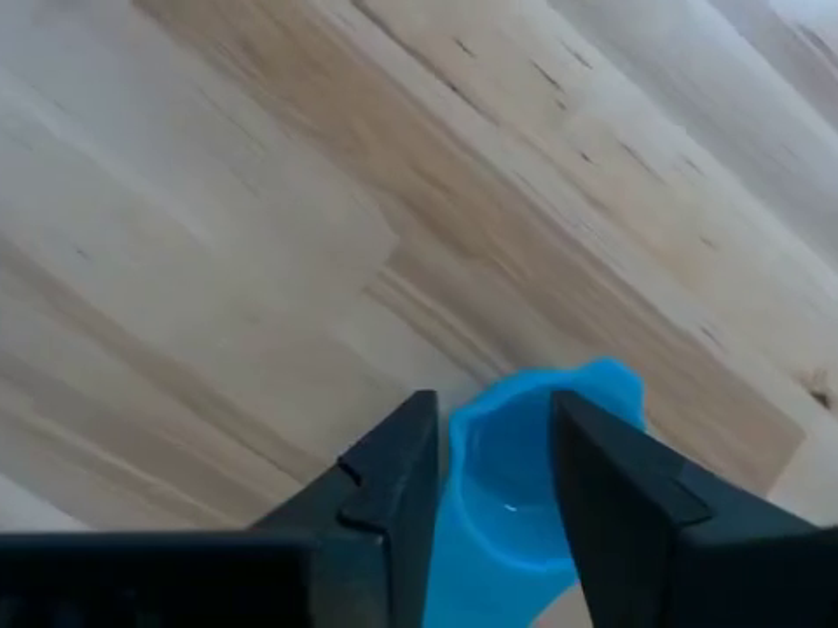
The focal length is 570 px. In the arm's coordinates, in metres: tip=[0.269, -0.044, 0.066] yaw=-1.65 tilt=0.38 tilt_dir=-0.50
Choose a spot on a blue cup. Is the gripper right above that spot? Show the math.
Blue cup: at (501, 564)
Going straight down, the gripper lands at: (438, 367)
Offset right in the picture ≈ 0.015 m
Offset up in the picture ≈ -0.056 m
Picture right, in the arm's axes = (cos(yaw), sin(yaw)) = (cos(-1.65), sin(-1.65)) = (-0.079, -0.997)
Picture up, in the arm's axes = (-sin(yaw), cos(yaw)) = (0.997, -0.079)
Move = offset right × picture right + offset up × picture up = 0.015 × (-0.079, -0.997) + (-0.056) × (0.997, -0.079) = (-0.057, -0.011) m
Target = tip + move = (0.269, -0.044) + (-0.057, -0.011) = (0.212, -0.055) m
Length of the move = √((-0.057)² + (-0.011)²) = 0.058 m
Lined up (within 0.02 m)? 0.058 ≥ 0.02, so no
